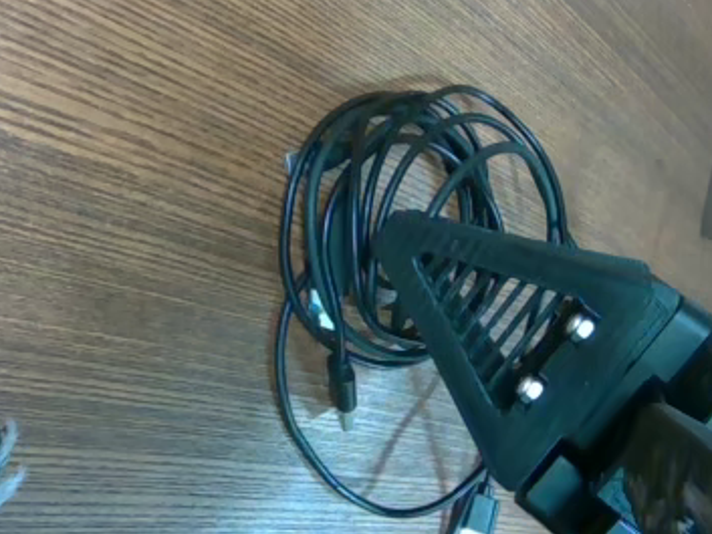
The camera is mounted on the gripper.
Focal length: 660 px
If the gripper moves 0.3 m in the direction it points, is it still short of the small plug at (341, 369), or not? Reply YES or NO.
NO
Please report the left/right offset of the small plug at (341, 369) from the gripper. Measure in meters. Leave out the unit. Use signs: + is right.
+0.008
